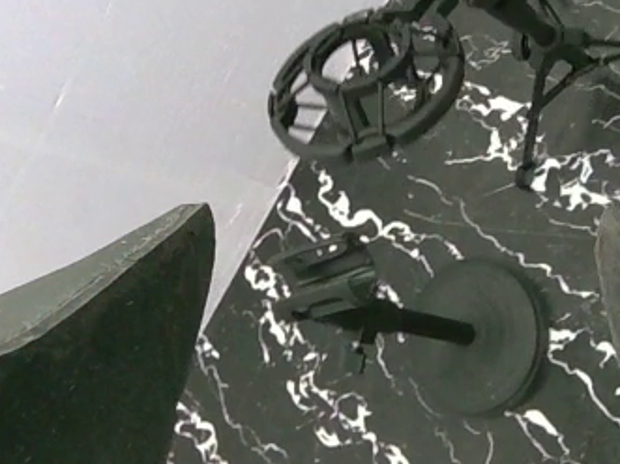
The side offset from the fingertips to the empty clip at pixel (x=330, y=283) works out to 4.2cm left.
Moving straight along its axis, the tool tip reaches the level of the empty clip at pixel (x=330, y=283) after 10.5cm.
